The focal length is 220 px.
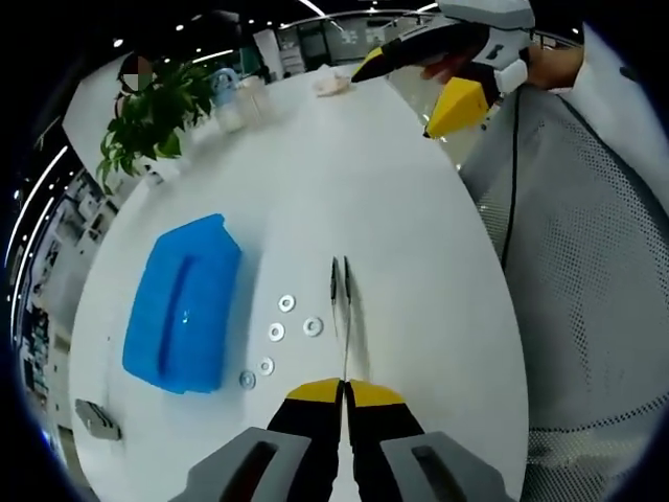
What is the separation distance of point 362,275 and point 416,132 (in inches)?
11.08

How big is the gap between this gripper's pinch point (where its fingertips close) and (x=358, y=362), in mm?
40

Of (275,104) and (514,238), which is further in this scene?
(275,104)

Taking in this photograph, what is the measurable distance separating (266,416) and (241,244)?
185 millimetres

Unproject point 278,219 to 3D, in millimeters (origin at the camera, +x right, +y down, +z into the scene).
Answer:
(-80, -61, 244)

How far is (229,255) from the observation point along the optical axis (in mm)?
204

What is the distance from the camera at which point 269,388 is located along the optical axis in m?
0.153

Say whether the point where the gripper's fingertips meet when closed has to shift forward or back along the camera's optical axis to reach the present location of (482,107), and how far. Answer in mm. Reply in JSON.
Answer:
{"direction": "back", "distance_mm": 31}

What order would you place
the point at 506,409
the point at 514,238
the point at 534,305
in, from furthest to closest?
the point at 514,238, the point at 534,305, the point at 506,409

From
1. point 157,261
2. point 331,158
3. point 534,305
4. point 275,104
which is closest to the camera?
point 534,305

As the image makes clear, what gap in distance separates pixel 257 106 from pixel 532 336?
2.067ft

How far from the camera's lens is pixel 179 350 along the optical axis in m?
0.177

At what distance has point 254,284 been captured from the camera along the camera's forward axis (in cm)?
20.4

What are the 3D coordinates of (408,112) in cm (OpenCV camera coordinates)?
(12.5, -32.6, 35.6)

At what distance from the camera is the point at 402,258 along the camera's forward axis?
7.51 inches

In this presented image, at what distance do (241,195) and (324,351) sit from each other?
257mm

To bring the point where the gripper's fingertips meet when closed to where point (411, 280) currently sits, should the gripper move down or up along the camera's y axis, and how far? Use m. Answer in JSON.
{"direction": "up", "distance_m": 0.051}

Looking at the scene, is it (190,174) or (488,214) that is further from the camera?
(190,174)

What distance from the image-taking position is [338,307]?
0.179 meters

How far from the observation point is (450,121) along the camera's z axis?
95 mm

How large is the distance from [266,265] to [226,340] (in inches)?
3.36

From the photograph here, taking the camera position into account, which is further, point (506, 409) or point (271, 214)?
point (271, 214)

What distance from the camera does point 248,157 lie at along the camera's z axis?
35.5 centimetres

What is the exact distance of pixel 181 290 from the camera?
21.7 cm

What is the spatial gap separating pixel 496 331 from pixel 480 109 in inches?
6.28

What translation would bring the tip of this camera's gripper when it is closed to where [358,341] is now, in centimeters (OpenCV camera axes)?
(0.5, -0.5, 4.7)

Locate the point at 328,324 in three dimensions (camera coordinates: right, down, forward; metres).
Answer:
(-0.015, 0.043, 0.173)
